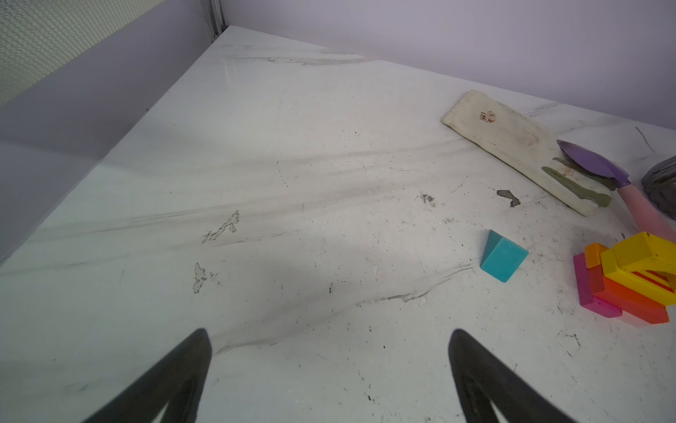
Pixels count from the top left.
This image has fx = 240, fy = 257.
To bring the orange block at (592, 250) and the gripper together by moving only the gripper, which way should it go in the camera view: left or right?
Right
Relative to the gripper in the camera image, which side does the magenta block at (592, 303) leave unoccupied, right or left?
Left
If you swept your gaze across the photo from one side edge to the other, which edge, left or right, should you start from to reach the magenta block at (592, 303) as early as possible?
Right
